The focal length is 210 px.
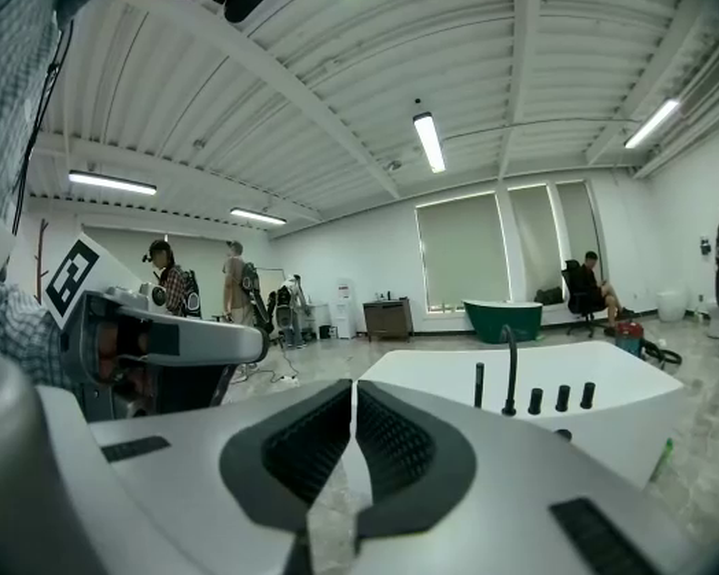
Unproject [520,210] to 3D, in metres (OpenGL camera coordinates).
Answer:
(3.013, 1.387, -3.142)

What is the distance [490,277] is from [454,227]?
118.8cm

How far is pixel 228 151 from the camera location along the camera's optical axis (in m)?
2.03

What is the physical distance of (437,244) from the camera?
3.92 m

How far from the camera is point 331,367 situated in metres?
2.86

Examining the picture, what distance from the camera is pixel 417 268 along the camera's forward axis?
4.07 metres

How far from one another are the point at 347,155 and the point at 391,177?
3.494ft

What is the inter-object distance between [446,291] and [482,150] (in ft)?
8.48

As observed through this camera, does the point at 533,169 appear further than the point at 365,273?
No

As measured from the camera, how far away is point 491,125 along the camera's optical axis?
1991mm

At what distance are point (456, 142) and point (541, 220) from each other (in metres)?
2.21

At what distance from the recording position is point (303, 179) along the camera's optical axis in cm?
311.5

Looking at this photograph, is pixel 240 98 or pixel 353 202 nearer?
pixel 240 98

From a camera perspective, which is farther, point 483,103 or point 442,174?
point 442,174

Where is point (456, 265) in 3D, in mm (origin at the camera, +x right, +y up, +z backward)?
(1882, 413, -3801)

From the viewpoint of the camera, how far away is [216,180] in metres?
2.51

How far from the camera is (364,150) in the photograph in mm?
2437

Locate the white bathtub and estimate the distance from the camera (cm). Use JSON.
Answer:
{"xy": [437, 368], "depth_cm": 117.1}
